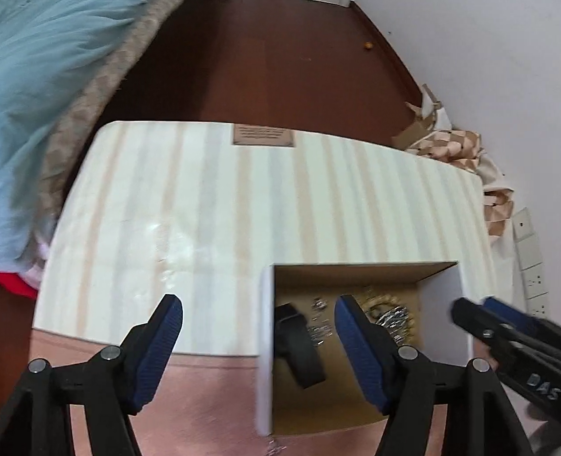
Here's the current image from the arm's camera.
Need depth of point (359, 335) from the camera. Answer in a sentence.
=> From the viewpoint of this photo, point (359, 335) is 9.0 cm away.
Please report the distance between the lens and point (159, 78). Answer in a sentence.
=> Point (159, 78) appears at a camera distance of 97.0 cm.
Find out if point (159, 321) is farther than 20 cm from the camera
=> No.
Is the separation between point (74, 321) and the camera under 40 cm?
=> Yes.
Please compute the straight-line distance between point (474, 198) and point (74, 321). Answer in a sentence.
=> The Euclidean distance from point (474, 198) to point (74, 321) measures 54.1 cm.
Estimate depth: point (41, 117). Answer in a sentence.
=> The camera sees point (41, 117) at a depth of 21.8 cm.
